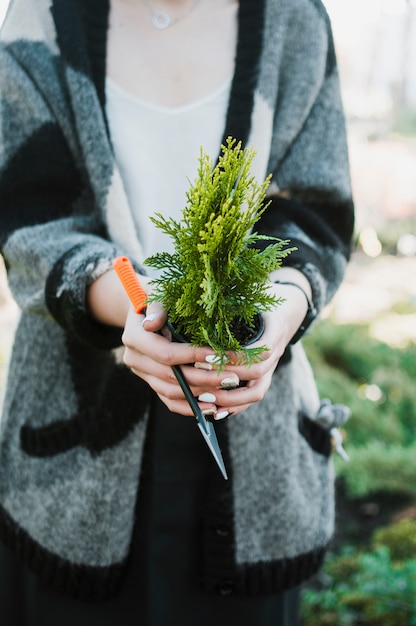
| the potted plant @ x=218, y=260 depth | 88.3cm |
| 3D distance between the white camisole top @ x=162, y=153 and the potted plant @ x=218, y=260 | 36.0cm |
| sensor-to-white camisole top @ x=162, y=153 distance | 120.4cm |
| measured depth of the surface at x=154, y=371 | 96.1cm |
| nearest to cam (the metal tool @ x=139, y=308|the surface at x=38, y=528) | the metal tool @ x=139, y=308 |
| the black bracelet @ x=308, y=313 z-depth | 113.2cm |
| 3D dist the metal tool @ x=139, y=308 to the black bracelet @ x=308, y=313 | 25.4cm |
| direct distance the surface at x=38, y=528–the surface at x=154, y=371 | 35.5cm |
